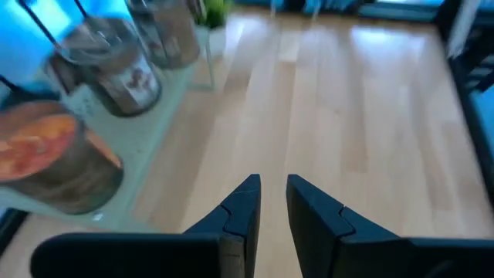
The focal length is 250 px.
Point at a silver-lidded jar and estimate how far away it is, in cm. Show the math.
Location: (102, 49)
Opposite edges: (90, 86), (140, 44)
Size in pixels = √((140 − 90)² + (86 − 44)²) = 65 px
Physical size ≈ 6.8 cm
Depth = focal length × physical size ÷ size in pixels = 250 × 6.8 ÷ 65 = 26.2 cm
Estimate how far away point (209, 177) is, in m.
0.418
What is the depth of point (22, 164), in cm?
18.3
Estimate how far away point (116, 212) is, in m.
0.253
